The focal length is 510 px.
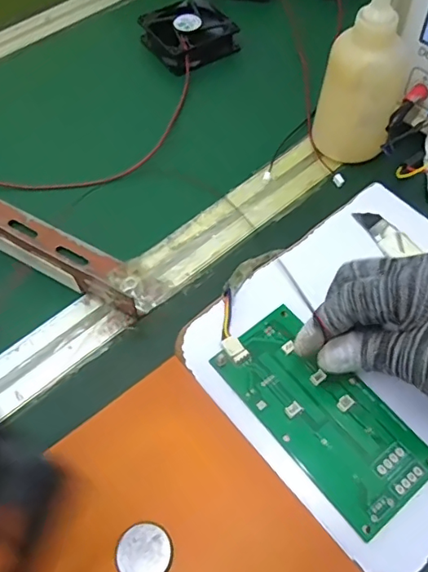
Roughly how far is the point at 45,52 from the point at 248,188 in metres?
0.283

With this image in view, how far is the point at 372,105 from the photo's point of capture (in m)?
0.391

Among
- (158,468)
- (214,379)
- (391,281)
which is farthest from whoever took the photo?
(214,379)

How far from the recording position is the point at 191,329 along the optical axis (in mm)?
343

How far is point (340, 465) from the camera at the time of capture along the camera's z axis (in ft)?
0.965

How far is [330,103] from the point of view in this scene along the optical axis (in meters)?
0.408

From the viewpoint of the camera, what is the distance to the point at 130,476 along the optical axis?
28.8 cm

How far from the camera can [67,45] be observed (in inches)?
21.45

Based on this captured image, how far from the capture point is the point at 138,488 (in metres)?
0.285

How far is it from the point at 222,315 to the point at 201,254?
6.9 cm

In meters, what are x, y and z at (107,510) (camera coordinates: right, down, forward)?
(-0.057, 0.119, 0.274)

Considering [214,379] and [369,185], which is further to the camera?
[369,185]

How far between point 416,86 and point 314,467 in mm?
315

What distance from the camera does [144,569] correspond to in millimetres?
264

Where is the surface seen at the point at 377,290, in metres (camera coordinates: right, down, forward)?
(0.084, 0.003, 0.265)

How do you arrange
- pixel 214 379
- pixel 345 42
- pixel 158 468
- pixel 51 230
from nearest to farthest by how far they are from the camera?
pixel 158 468 < pixel 214 379 < pixel 345 42 < pixel 51 230

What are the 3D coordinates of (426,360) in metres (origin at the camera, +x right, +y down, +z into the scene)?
(0.108, 0.038, 0.258)

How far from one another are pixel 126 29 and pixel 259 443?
0.469 meters

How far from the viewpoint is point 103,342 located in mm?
360

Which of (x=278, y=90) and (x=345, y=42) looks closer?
(x=345, y=42)

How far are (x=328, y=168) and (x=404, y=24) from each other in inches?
4.76

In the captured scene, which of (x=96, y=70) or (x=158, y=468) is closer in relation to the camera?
(x=158, y=468)

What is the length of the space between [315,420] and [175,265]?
6.10 inches
